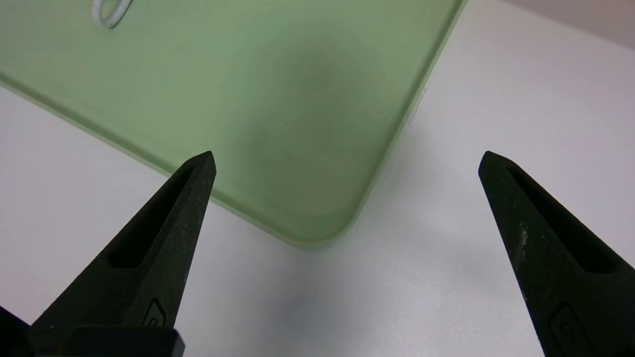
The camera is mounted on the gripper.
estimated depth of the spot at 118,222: 9.9 in
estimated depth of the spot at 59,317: 2.4 in
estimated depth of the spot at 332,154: 9.6 in
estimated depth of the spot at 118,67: 10.5 in
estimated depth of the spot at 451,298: 8.9 in
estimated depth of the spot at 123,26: 10.7 in
